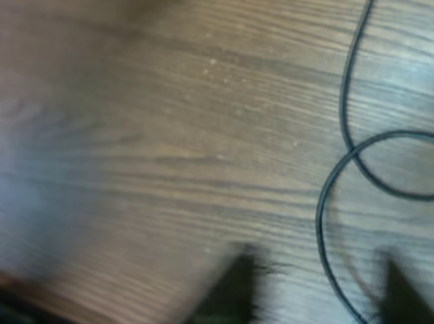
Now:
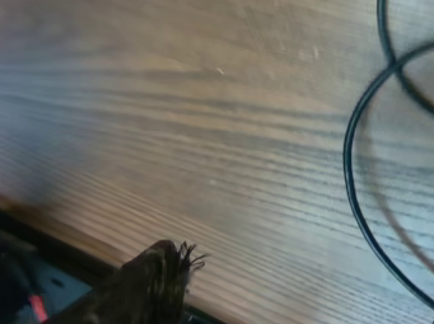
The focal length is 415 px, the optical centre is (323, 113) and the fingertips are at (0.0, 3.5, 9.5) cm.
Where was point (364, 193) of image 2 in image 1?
[333, 254]
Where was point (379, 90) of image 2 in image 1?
[343, 170]
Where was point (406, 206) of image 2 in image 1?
[366, 263]
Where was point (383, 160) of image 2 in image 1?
[347, 226]
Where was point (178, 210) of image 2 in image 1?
[176, 278]
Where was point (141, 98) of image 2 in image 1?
[151, 179]
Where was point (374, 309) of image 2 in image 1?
out of view
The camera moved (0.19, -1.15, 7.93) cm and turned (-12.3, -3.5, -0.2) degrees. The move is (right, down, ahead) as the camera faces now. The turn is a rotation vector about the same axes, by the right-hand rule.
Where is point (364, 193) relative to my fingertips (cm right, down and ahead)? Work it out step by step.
In image 1: (333, 254)
Lens distortion: small
Without the rotation = (333, 254) rotated by (12.3, 3.5, 0.2) degrees = (357, 160)
Shift in y = 160 − 193 = -33 px
Pixels from centre = 160 − 113 = 47 px
Depth = (focal length × move down − pixels from centre × move ahead) / shift = (415 × (-1.15) − 47 × 7.93) / (-33) = (-477.25 − 372.71) / (-33) = -849.96 / (-33) = 25.8 cm
Right of the camera = (x − centre x) × depth / focal length = (364 − 323) × 25.8 / 415 = 2.5 cm
Down from the camera = (y − centre y) × depth / focal length = (193 − 113) × 25.8 / 415 = 5.0 cm
From the fingertips = (right, down, depth) − fingertips = (2.5, 5.0, 25.8) − (0.0, 3.5, 9.5) = (2.5, 1.5, 16.3) cm
Would closing now pinch that exact spot? no
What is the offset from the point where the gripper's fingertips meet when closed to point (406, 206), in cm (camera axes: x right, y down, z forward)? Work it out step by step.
In image 1: (366, 263)
Lens distortion: small
Without the rotation = (366, 263) rotated by (12.3, 3.5, 0.2) degrees = (389, 169)
Shift in y = 169 − 206 = -37 px
Pixels from centre = 169 − 113 = 56 px
Depth = (focal length × move down − pixels from centre × move ahead) / shift = (415 × (-1.15) − 56 × 7.93) / (-37) = (-477.25 − 444.08) / (-37) = -921.33 / (-37) = 24.9 cm
Right of the camera = (x − centre x) × depth / focal length = (406 − 323) × 24.9 / 415 = 5.0 cm
Down from the camera = (y − centre y) × depth / focal length = (206 − 113) × 24.9 / 415 = 5.6 cm
From the fingertips = (right, down, depth) − fingertips = (5.0, 5.6, 24.9) − (0.0, 3.5, 9.5) = (5.0, 2.1, 15.4) cm
Would closing now pinch that exact spot? no
